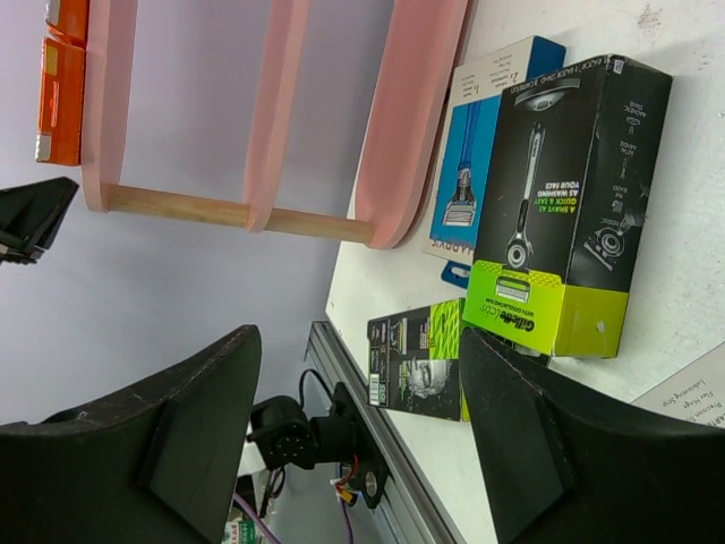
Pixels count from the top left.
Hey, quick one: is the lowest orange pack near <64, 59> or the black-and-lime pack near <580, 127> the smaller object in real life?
The lowest orange pack.
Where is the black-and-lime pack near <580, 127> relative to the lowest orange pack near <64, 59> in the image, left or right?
Right.
